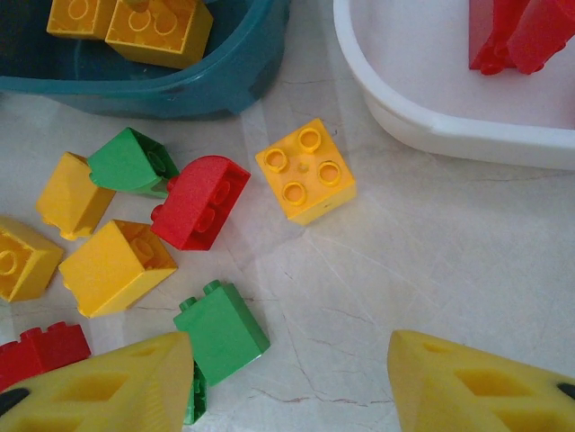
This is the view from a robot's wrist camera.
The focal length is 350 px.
**Question:** Where in the image can you see any legos?
**Answer:** column 305, row 171

